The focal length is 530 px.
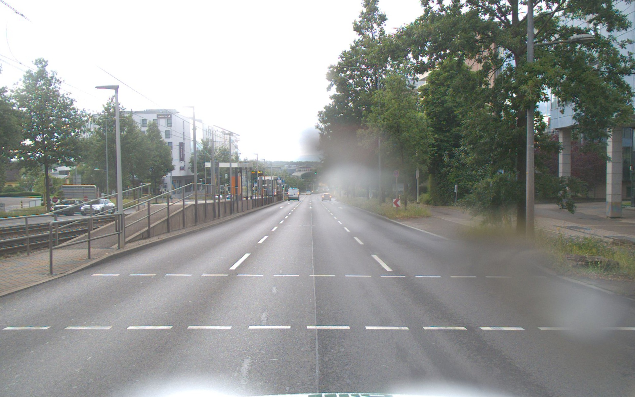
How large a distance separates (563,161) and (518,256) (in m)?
33.5

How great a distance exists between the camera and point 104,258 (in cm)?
1207

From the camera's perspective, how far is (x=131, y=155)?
7357 centimetres

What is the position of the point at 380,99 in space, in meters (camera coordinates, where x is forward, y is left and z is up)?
(38.37, -4.19, 6.55)

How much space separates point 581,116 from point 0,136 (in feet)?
135

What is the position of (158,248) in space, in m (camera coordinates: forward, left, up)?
(14.99, 4.61, -1.44)

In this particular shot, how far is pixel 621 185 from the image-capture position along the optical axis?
60426 millimetres

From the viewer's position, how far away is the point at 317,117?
46981 mm

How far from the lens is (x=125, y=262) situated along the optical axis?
1212 cm

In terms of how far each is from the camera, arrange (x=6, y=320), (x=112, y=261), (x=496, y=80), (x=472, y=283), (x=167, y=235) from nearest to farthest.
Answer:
(x=6, y=320)
(x=472, y=283)
(x=112, y=261)
(x=496, y=80)
(x=167, y=235)

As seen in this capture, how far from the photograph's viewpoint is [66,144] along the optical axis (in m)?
49.7

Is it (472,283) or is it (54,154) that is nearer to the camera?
(472,283)

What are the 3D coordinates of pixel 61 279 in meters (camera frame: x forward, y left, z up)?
(9.80, 4.80, -1.47)

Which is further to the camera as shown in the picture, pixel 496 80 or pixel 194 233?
pixel 194 233

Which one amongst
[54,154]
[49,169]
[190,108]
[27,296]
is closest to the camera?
[27,296]

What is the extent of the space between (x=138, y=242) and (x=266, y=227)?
32.6 ft

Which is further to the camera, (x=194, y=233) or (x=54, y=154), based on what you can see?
(x=54, y=154)

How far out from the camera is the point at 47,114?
5442 centimetres

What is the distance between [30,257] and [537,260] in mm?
11759

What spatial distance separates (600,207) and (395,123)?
750 inches

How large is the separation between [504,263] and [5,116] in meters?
40.0

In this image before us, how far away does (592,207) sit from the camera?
4205 cm

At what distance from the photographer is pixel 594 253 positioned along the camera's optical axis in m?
13.0
